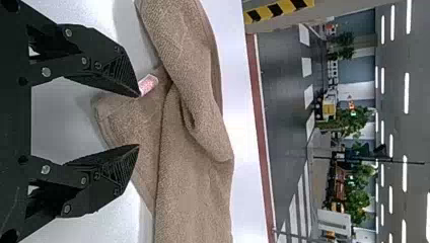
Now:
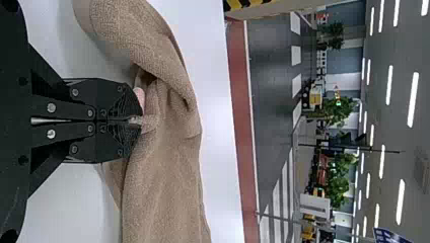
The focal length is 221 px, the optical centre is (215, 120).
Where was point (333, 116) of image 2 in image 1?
[348, 127]
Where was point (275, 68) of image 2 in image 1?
[286, 80]
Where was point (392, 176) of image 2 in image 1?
[418, 190]
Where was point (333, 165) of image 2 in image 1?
[350, 178]
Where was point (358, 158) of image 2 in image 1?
[377, 170]
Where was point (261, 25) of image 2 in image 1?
[269, 39]
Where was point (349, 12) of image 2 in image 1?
[358, 22]
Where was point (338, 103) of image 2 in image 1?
[352, 113]
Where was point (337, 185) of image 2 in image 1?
[356, 200]
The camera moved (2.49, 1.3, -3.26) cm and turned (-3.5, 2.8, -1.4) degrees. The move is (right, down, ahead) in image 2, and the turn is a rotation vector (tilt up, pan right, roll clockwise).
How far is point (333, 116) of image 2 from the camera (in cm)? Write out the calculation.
In image 1: (348, 127)
Lens distortion: small
With the camera's turn undone = (348, 127) rotated by (3.5, -2.8, 1.4) degrees = (334, 117)
Shift in x = 334 - 333 = 1 px, too small to triangulate
Depth by eye ~ 802.9 cm
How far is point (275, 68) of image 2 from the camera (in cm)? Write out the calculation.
In image 1: (286, 80)
Lens distortion: small
With the camera's turn undone = (286, 80) rotated by (3.5, -2.8, 1.4) degrees = (276, 68)
Shift in x = 276 - 275 = 1 px, too small to triangulate
Depth by eye ~ 443.4 cm
